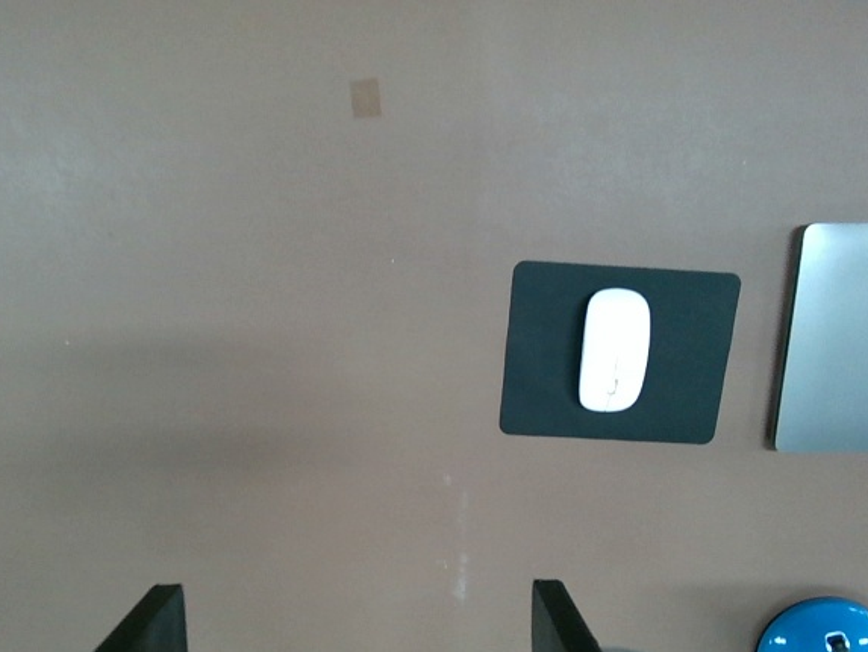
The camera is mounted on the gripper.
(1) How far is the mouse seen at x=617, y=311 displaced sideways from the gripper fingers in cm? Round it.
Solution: 20 centimetres right.
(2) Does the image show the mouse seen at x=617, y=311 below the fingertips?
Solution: No.
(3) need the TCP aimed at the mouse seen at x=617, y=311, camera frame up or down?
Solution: Up.
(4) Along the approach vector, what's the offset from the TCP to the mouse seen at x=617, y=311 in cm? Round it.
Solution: 36 centimetres.
